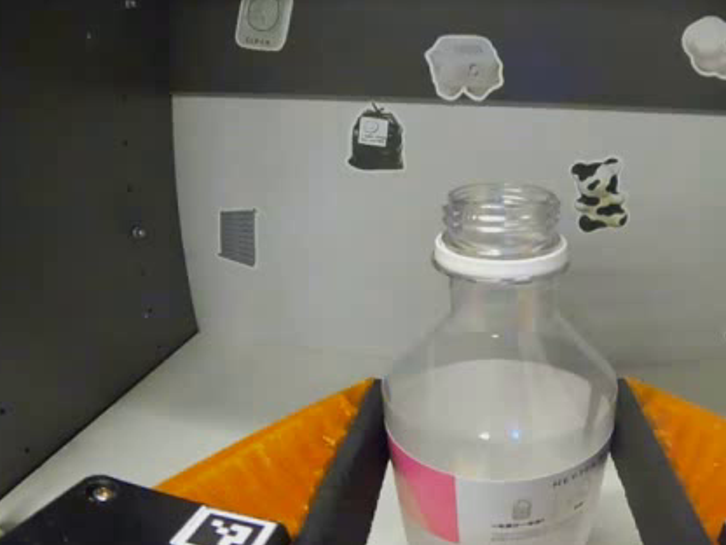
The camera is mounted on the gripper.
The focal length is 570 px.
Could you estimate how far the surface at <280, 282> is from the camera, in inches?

15.2 in

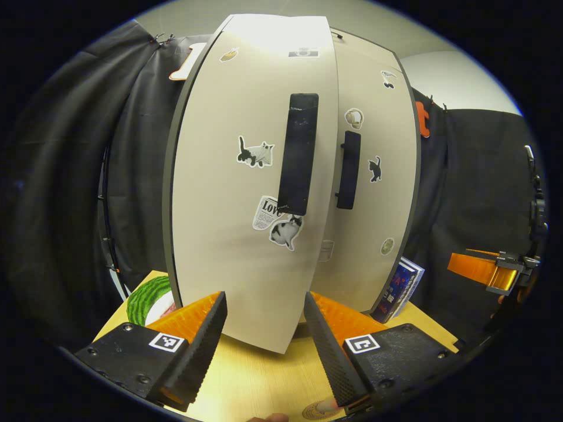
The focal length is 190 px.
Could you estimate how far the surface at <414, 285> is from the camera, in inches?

15.0 in

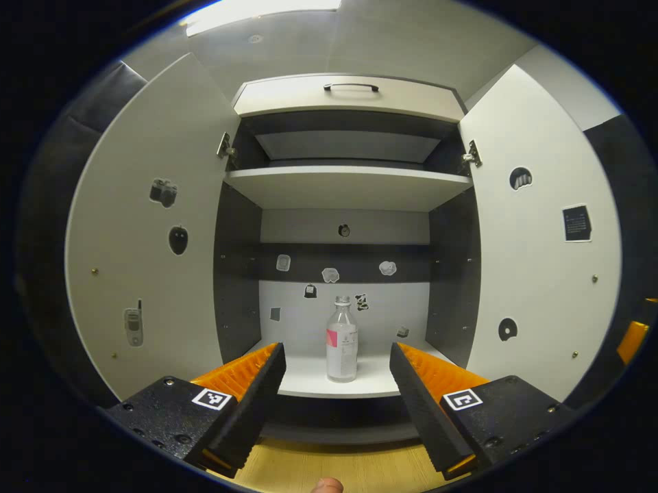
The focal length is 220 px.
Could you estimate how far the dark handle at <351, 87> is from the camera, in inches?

13.6 in

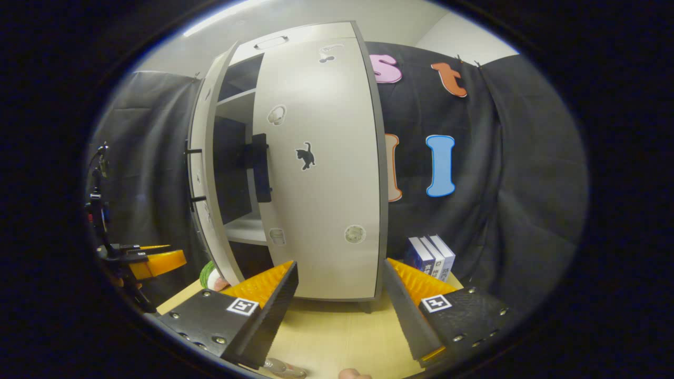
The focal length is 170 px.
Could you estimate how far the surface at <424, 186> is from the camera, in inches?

25.4 in

